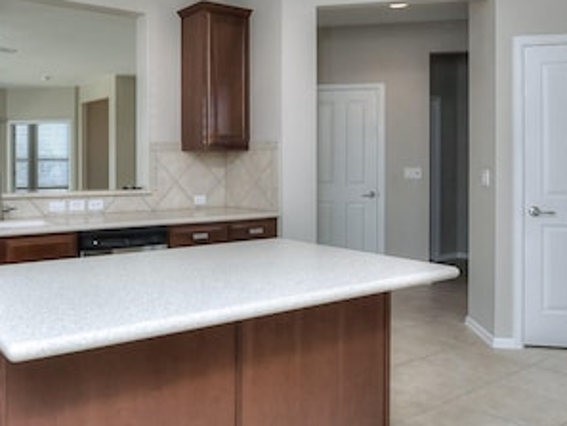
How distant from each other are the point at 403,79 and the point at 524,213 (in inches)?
101

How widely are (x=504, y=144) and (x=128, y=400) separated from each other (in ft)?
11.2

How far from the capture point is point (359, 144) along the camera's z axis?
246 inches

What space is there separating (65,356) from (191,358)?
390 millimetres

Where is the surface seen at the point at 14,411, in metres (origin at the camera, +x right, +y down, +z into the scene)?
(-0.63, 0.47, 1.26)

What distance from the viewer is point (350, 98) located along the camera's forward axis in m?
6.22

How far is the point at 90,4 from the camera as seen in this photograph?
3.76m

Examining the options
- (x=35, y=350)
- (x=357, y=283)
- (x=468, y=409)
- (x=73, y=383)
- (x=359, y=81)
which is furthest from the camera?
(x=359, y=81)

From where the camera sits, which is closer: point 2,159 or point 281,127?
point 281,127

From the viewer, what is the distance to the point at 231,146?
14.1ft

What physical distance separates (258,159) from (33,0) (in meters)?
2.01

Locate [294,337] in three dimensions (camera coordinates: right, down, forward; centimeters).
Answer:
(2, 40, 190)

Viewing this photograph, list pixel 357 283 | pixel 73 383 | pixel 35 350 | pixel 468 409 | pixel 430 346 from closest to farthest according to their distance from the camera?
pixel 35 350
pixel 73 383
pixel 357 283
pixel 468 409
pixel 430 346

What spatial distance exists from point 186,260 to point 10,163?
7714mm

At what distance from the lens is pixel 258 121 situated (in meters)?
4.38

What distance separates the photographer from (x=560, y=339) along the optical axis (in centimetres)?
428

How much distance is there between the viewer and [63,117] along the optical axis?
8697mm

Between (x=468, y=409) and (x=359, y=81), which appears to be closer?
(x=468, y=409)

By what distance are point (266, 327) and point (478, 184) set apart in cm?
304

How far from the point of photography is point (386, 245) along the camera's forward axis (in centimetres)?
657

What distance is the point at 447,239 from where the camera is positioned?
7.63 m

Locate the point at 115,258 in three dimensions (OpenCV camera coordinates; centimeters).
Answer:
(-65, 18, 210)
